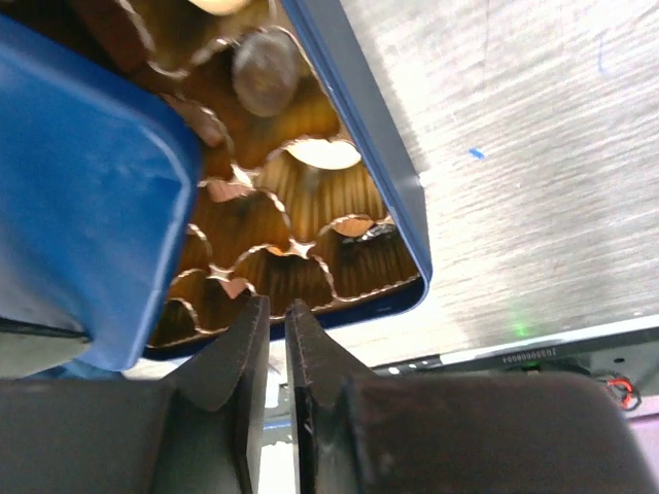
> Please tell me the depth of the spot at pixel (654, 132) as seen from the camera. Give it in cm. No need to be exact.
20 cm
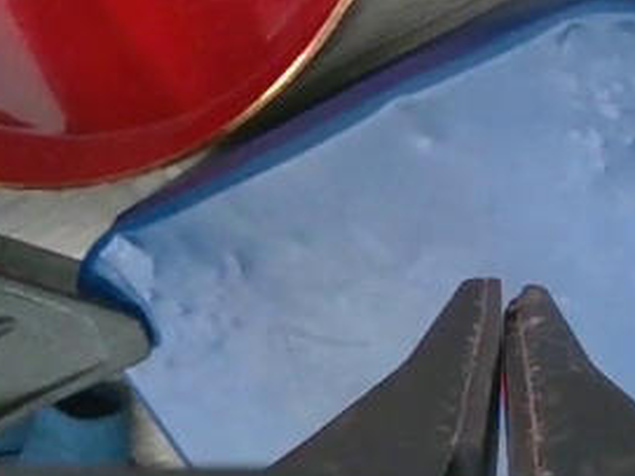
> Please tell me the depth of the spot at pixel (312, 334) as seen from the camera. Give it in cm. No need to be exact.
28 cm
